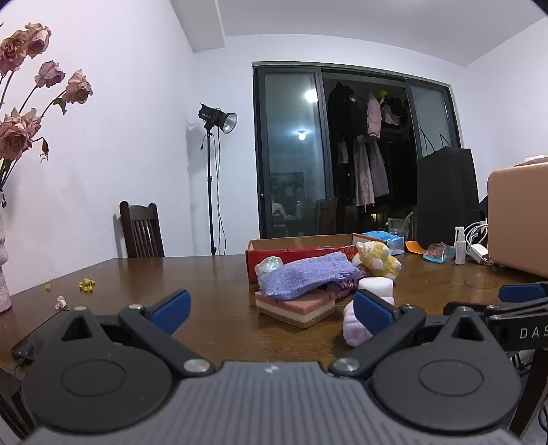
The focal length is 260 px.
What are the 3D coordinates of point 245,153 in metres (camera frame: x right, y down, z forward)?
(-0.239, -0.652, 2.149)

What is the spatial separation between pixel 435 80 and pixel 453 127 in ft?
1.960

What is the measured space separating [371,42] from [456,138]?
145.5 centimetres

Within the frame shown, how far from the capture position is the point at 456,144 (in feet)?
7.480

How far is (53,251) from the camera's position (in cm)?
55.9

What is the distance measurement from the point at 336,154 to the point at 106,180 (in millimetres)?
3094

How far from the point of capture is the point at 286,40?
6.875 feet

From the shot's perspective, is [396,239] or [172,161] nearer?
[396,239]

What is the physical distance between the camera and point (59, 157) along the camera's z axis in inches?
22.78

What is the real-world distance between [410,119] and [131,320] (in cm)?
388.1

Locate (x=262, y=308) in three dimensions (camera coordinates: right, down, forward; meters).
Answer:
(-0.016, 0.120, 0.374)

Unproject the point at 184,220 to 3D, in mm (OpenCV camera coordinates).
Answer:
(-711, -68, 1961)

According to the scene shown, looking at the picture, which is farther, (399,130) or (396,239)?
(399,130)

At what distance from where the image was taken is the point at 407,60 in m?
2.150

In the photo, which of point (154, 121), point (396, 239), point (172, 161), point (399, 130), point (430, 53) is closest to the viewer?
point (396, 239)

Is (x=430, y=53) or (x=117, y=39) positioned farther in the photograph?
(x=430, y=53)

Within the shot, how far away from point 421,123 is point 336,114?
103.3cm

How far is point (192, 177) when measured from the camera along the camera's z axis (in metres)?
2.130

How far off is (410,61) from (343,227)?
2.555 metres

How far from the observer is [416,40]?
6.421 feet

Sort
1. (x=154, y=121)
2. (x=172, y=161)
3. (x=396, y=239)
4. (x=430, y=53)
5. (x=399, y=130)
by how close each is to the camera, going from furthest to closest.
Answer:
(x=399, y=130) > (x=430, y=53) > (x=172, y=161) > (x=154, y=121) > (x=396, y=239)

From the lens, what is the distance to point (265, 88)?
87.28 inches

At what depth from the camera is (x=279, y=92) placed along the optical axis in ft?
7.321
